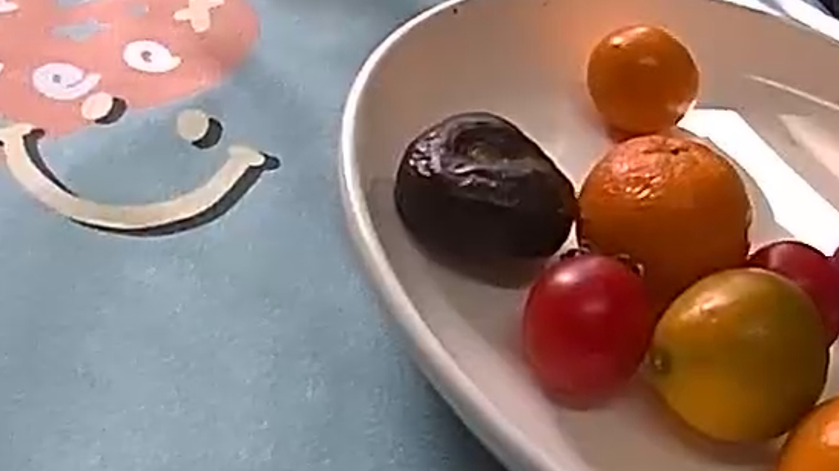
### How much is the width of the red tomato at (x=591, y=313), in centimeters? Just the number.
3.0

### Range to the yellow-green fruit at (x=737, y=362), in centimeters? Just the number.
18.5

